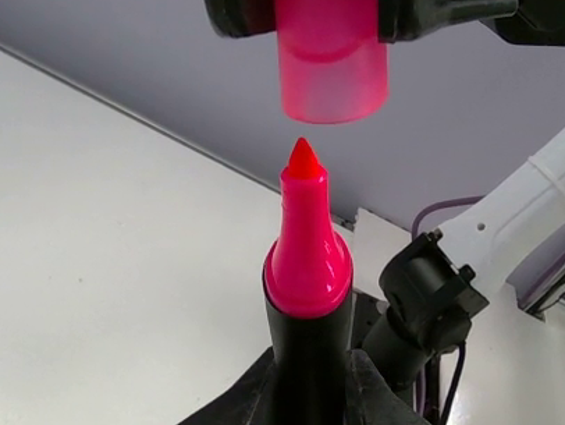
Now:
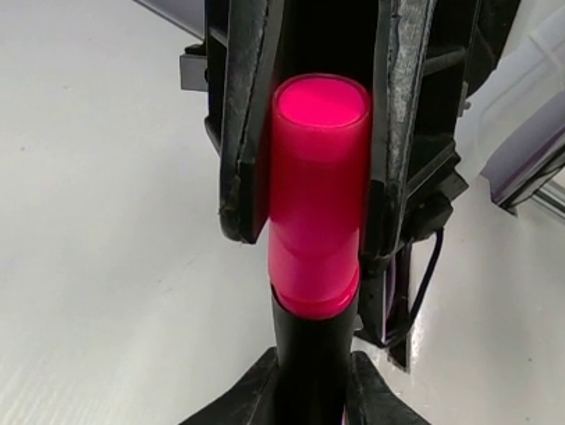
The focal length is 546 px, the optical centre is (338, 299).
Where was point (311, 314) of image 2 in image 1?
moved
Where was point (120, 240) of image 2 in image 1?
[162, 361]
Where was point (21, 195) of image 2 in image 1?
[76, 322]
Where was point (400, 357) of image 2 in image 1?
out of view
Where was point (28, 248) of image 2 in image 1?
[79, 372]
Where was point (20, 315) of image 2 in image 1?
out of view
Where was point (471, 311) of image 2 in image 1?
[503, 419]
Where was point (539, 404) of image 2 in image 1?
out of view
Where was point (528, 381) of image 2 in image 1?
out of view
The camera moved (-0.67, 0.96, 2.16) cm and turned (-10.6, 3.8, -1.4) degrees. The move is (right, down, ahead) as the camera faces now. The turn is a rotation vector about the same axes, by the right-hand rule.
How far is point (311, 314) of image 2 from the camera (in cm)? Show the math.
In image 1: it moved, so can't triangulate
Depth ≈ 10.3 cm
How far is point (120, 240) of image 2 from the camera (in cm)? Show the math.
In image 1: (162, 361)
Lens distortion: small
Corrected for the turn = (162, 361) rotated by (10.6, -3.8, 1.4) degrees = (121, 255)
Parallax in y = 255 - 240 = 15 px
Pixels from centre = 255 - 299 = -44 px
Depth = (focal length · move down - pixels from centre · move ahead) / parallax = (546 · 0.96 - (-44) · 2.16) / 15 = (524.16 - (-95.04)) / 15 = 619.2 / 15 = 41.3 cm
